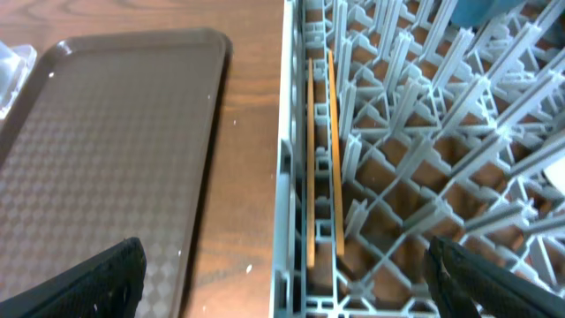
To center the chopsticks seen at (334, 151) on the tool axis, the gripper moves 0.054 meters to the right and 0.046 meters down.
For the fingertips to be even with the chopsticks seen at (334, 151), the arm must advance 0.200 meters.
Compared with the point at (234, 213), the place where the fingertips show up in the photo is lower.
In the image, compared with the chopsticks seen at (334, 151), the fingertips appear lower.
